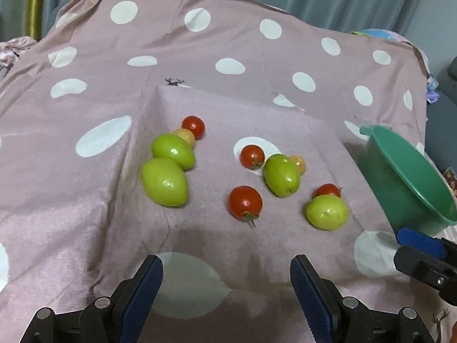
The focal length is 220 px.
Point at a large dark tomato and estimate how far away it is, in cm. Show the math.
Location: (252, 157)
Endpoints: (252, 144), (252, 169)
Span in pixels = 169 - 144 = 25 px
True span: about 2.7 cm
Depth = focal length * true span / span in pixels = 220 * 2.7 / 25 = 23.8 cm
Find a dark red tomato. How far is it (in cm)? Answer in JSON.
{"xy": [194, 124], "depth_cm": 24.6}
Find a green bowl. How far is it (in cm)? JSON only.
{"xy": [414, 198], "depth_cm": 19.1}
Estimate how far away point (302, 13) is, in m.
0.770
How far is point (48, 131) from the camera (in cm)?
20.1
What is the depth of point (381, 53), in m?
0.488
